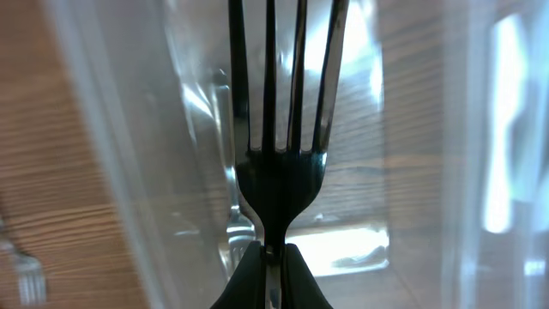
Q: the spot at (212, 177) vs the spot at (414, 47), which is further away
Return JSON.
A: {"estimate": "spot at (212, 177)"}
Q: Estimate the camera's range to the spot at (172, 45). Answer in millimetres. Return JSON.
A: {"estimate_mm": 215}
Q: how far away is the spot at (460, 113) from the camera in this shot
Answer in millimetres. Return JSON.
A: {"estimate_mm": 222}
Q: Tell me which of the spot at (144, 286) and the spot at (521, 95) sits nearer to the lens. Return JSON.
A: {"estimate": "spot at (521, 95)"}
Q: Measure how far the spot at (521, 95) and the spot at (212, 177) are from each other. Answer in millimetres. Return JSON.
A: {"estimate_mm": 257}
Q: At what distance from the camera does the spot at (407, 87) appear, in millimetres? Return JSON.
A: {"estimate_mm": 218}
Q: In the actual world, the spot at (144, 286) is how far from the spot at (407, 87), in millimetres? Return JSON.
A: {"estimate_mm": 308}
Q: Any idea how far the spot at (172, 45) is from the spot at (414, 47), in millimetres? Return JSON.
A: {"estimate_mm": 185}
